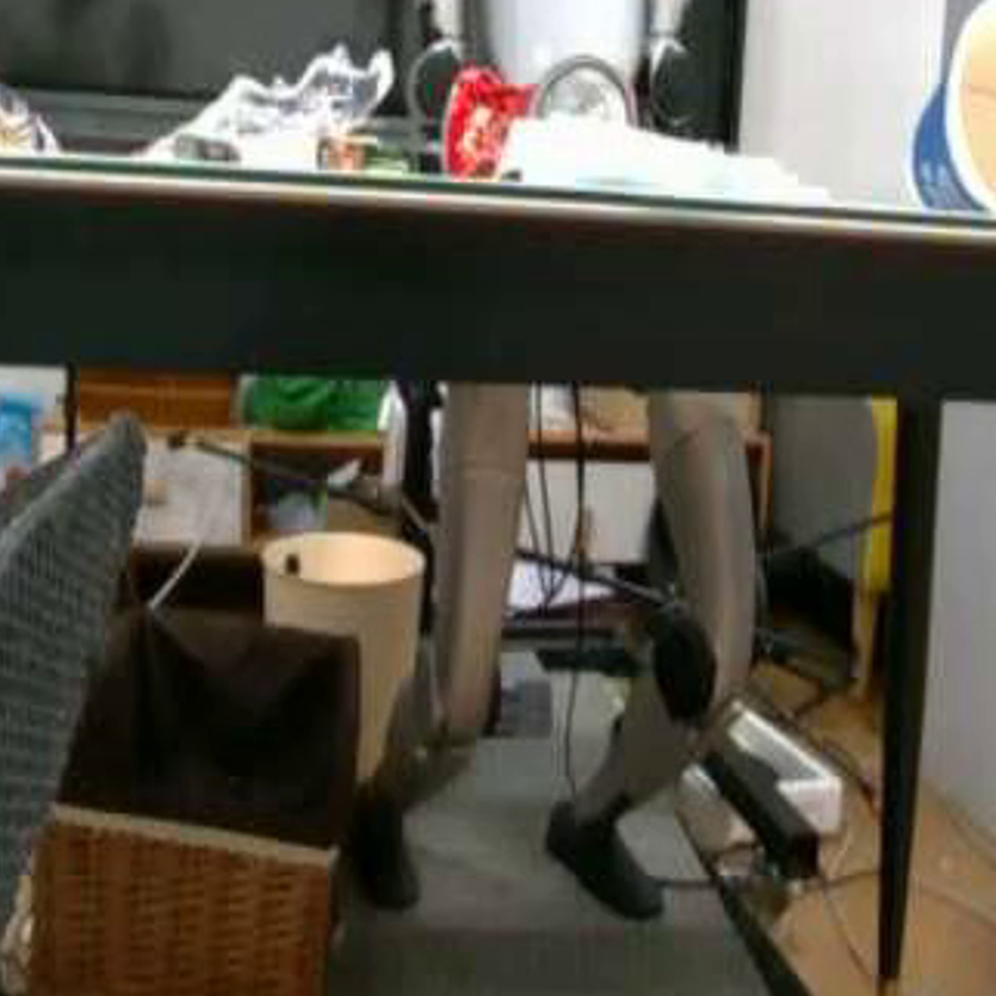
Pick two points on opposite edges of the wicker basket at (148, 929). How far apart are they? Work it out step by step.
Physical size ≈ 29.6 cm
Edges: (34, 911), (324, 958)
Size in the image = √((324 - 34)² + (958 - 911)²) = 294 px
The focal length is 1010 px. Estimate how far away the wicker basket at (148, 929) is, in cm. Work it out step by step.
Depth = focal length × physical size / size in the image = 1010 × 29.6 / 294 = 101.7 cm
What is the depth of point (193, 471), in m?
2.31
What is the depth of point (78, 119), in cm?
241.3
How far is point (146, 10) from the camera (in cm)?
240.3
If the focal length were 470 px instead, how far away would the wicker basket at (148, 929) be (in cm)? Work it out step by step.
Depth = focal length × physical size / size in the image = 470 × 29.6 / 294 = 47.3 cm
